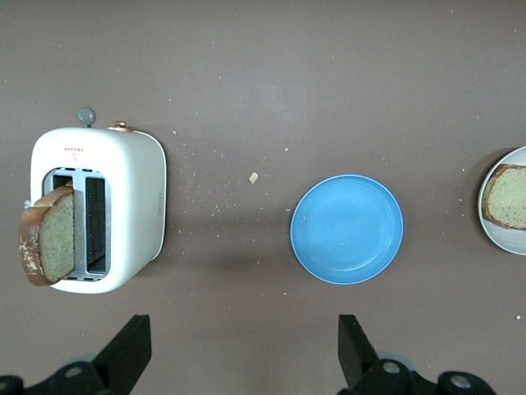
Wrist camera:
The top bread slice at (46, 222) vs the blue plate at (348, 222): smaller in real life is the top bread slice.
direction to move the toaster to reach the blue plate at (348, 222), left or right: right
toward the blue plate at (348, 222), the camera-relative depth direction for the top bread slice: farther
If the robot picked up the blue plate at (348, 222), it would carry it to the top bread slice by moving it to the left in the frame.
